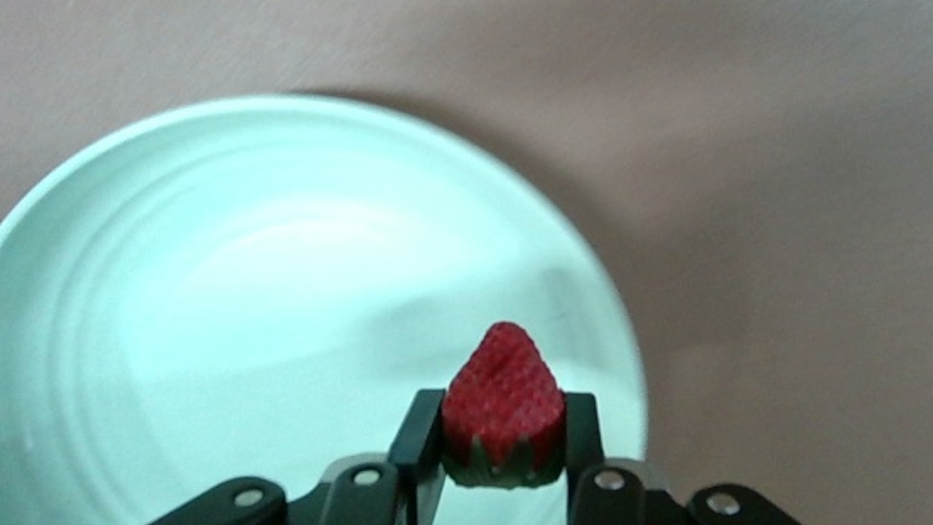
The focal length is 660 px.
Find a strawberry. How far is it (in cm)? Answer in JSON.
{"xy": [503, 405], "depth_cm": 13.8}
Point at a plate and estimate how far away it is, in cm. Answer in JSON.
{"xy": [238, 282], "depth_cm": 20.0}
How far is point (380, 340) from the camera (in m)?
0.207
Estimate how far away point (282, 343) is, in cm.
20.5
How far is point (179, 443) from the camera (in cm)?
21.0
